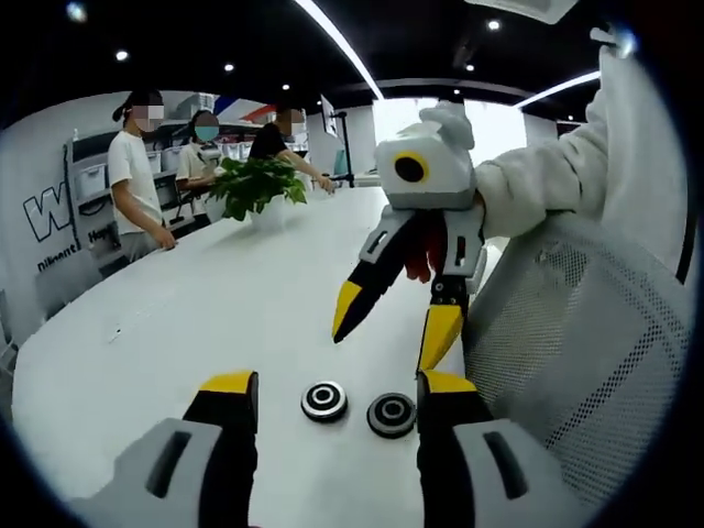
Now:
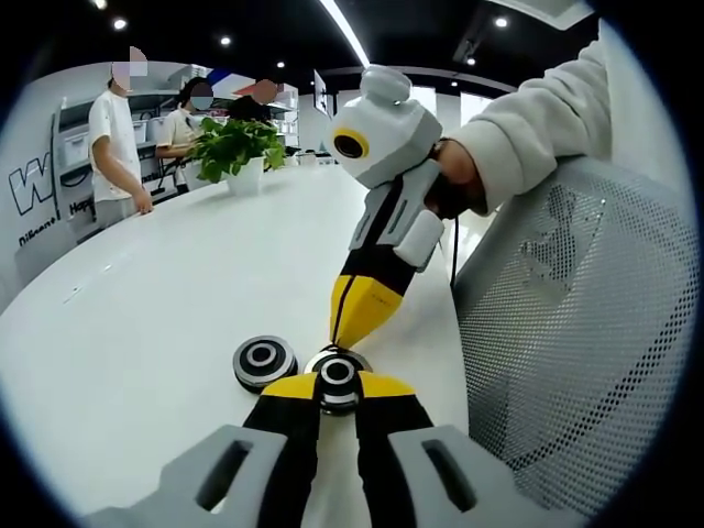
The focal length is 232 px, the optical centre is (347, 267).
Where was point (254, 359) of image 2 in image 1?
[318, 398]
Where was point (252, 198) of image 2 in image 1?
[277, 234]
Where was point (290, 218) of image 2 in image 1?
[319, 260]
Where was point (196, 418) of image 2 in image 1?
[274, 443]
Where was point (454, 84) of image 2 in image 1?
[457, 91]
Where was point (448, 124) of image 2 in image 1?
hidden
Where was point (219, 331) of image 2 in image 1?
[280, 375]
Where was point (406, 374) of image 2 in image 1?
hidden
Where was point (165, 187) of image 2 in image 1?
[184, 216]
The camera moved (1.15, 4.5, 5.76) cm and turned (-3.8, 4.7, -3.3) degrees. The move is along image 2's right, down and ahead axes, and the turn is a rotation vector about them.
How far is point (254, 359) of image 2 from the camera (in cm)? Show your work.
Match in image 1: (318, 398)
Lens distortion: too large to triangulate
Depth ≈ 13.3 cm
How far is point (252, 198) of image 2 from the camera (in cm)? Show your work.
Match in image 1: (277, 234)
Lens distortion: too large to triangulate
Depth ≈ 65.2 cm
